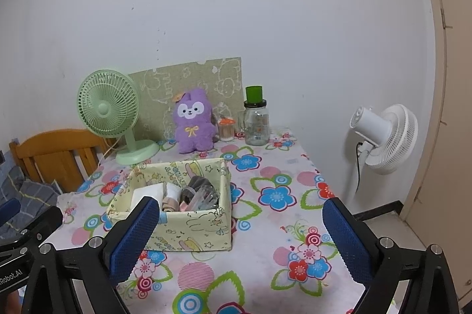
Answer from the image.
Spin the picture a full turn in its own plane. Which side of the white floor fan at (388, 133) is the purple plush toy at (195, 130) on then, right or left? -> Left.
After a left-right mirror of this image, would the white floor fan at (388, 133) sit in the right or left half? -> Left.
